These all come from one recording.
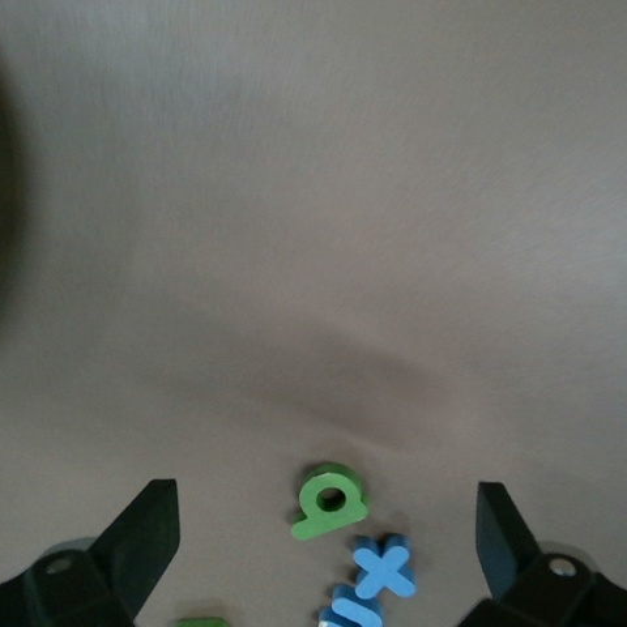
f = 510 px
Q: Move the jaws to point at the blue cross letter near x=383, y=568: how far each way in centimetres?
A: 2.0 cm to the right, 4.1 cm down
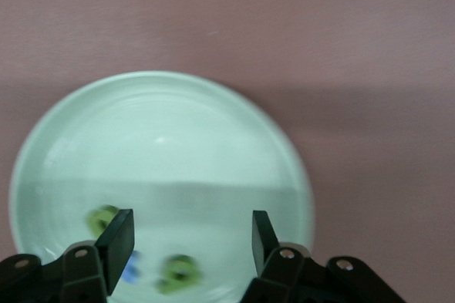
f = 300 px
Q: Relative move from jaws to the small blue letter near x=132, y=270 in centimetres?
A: 4.9 cm to the left, 5.6 cm down, 5.7 cm forward
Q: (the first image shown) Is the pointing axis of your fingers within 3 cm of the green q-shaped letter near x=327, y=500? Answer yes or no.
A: yes
